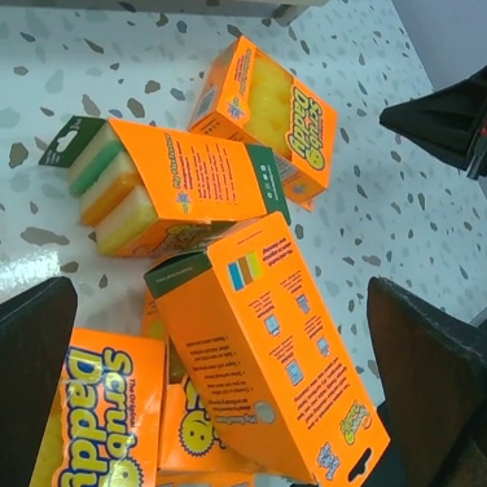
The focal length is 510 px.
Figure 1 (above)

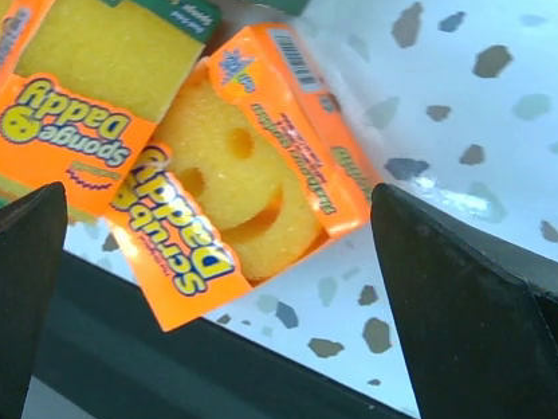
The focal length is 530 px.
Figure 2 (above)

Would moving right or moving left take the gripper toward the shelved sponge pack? left
